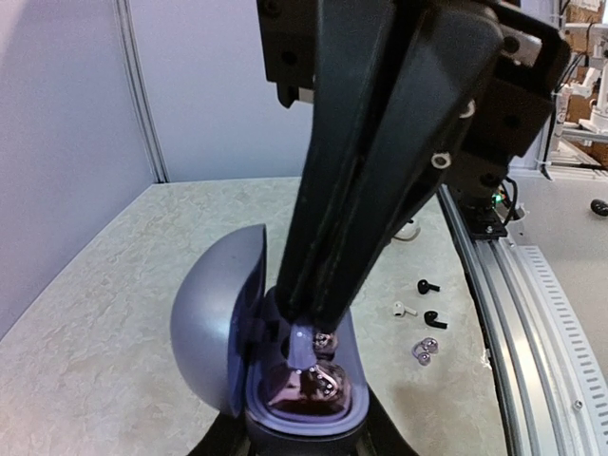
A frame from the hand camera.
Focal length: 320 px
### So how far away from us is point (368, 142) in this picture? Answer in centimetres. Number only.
6.0

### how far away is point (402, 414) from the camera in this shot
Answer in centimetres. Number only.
25.8

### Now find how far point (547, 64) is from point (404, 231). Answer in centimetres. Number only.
42.4

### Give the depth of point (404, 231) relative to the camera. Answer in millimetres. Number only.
482

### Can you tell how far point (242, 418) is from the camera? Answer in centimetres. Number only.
6.7

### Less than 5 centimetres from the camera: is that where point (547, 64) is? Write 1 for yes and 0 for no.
0

